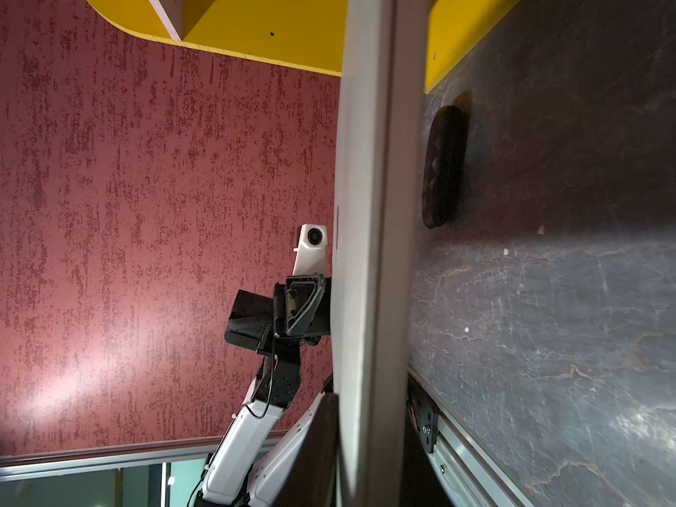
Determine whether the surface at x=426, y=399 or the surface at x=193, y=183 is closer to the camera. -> surface at x=426, y=399
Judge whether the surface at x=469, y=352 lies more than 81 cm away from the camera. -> No
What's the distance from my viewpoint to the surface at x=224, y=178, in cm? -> 75.3
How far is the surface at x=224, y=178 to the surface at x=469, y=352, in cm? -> 67.8
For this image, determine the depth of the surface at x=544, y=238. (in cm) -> 25.5
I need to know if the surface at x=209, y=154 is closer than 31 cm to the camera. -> No
